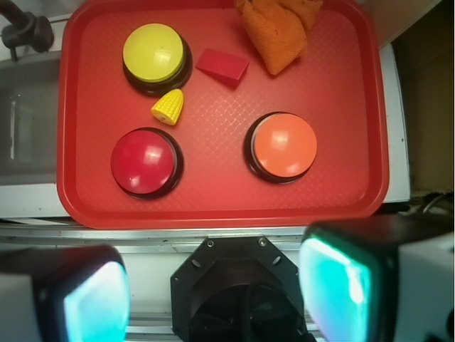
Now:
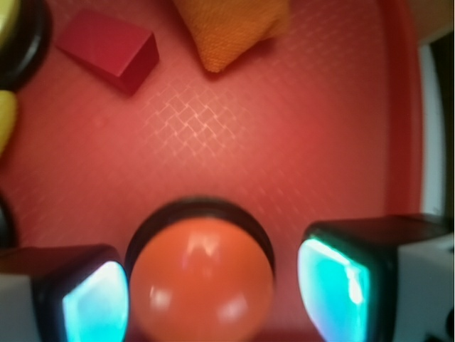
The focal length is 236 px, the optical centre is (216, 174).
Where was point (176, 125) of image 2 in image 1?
[258, 101]
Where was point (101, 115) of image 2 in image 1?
[222, 99]
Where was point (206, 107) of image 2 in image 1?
[271, 92]
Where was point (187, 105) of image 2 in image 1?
[262, 91]
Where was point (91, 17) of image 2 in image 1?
[215, 53]
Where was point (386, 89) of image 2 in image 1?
[362, 75]
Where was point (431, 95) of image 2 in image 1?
[391, 75]
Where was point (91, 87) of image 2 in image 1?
[216, 86]
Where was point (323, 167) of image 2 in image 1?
[331, 117]
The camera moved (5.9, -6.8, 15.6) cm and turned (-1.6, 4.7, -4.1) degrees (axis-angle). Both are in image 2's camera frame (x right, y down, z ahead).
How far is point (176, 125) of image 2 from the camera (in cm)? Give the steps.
Match in image 1: (258, 101)
Lens distortion: small
With the camera's turn undone = (258, 101) rotated by (1.6, -4.7, 4.1) degrees = (244, 97)
Shift in x = 244 - 176 = 68 px
Pixels from centre = 244 - 216 = 28 px
Depth = (focal length * move right - pixels from centre * move ahead) / shift = (236 * 5.9 - 28 * 15.6) / 68 = (1392.4 - 436.8) / 68 = 955.6 / 68 = 14.1 cm
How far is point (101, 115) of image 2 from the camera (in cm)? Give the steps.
Match in image 1: (222, 99)
Lens distortion: small
With the camera's turn undone = (222, 99) rotated by (1.6, -4.7, 4.1) degrees = (208, 92)
Shift in x = 208 - 101 = 107 px
Pixels from centre = 208 - 216 = -8 px
Depth = (focal length * move right - pixels from centre * move ahead) / shift = (236 * 5.9 - (-8) * 15.6) / 107 = (1392.4 - (-124.8)) / 107 = 1517.2 / 107 = 14.2 cm
